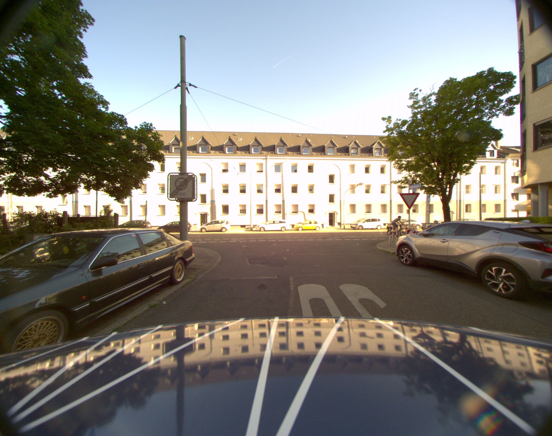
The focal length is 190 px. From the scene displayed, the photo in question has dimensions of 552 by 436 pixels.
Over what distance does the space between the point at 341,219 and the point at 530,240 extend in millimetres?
26528

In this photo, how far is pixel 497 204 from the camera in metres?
31.8

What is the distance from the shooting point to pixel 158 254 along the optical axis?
13.9ft

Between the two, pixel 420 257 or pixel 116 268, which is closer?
pixel 116 268

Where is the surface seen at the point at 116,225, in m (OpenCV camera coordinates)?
(-6.56, 0.21, 7.93)

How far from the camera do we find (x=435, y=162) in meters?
13.4

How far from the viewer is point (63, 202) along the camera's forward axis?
27.6 metres

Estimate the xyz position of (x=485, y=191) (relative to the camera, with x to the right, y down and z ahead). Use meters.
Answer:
(33.91, -4.70, 31.61)

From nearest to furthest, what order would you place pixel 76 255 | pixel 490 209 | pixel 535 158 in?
pixel 76 255 → pixel 535 158 → pixel 490 209

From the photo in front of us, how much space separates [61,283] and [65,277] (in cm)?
14

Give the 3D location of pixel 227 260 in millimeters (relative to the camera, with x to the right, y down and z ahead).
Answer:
(-2085, 1672, 8150)

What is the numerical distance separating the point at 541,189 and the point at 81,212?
43.5 metres

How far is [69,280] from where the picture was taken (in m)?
2.57

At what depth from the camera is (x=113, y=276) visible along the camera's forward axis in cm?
298

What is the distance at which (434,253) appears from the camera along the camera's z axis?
17.4ft

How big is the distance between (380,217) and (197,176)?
92.7 ft

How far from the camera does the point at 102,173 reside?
5986mm

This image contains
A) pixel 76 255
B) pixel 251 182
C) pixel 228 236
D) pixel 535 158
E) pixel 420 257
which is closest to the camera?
pixel 76 255

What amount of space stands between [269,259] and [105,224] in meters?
6.14

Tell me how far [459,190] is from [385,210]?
12.5 meters

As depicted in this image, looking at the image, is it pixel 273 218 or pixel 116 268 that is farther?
pixel 273 218

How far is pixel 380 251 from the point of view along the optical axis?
32.0 feet

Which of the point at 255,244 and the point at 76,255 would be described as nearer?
the point at 76,255
